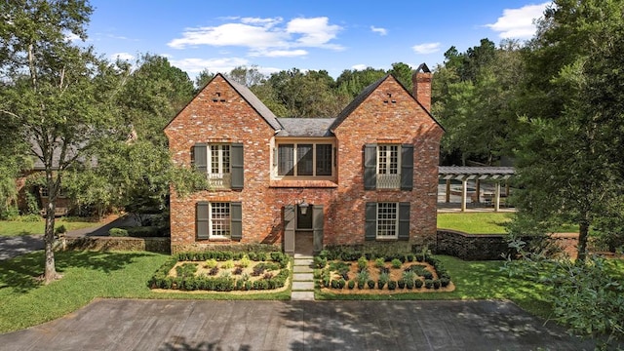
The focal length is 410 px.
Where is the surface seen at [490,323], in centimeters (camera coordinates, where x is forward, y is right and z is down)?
(1421, 625, 516)

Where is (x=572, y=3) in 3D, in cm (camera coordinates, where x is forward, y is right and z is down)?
(1812, 1161, -766)

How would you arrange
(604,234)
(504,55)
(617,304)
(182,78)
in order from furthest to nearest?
(182,78), (504,55), (604,234), (617,304)

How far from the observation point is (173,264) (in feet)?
63.2

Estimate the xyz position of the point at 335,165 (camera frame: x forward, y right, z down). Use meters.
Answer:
(22.05, 1.29, -0.55)

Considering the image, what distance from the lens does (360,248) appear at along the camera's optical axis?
21141mm

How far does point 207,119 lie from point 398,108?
9.62 metres

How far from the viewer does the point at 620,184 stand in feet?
37.2

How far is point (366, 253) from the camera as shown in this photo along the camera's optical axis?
20578 millimetres

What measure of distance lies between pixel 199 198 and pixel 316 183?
6.05 metres

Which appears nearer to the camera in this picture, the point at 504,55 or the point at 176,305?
the point at 176,305

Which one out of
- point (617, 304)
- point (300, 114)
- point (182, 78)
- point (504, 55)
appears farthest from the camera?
point (182, 78)

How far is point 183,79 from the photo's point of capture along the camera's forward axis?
79.7 meters

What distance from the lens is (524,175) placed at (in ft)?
54.6

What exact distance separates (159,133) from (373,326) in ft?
55.2

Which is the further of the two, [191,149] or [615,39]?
[191,149]

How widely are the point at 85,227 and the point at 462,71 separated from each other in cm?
7171

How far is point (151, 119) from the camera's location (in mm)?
20781

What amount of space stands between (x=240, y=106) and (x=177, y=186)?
532 centimetres

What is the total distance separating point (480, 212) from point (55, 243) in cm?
2733

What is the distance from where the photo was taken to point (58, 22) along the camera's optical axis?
1650 centimetres

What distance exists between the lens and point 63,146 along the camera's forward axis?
56.1ft

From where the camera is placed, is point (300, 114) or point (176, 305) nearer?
point (176, 305)
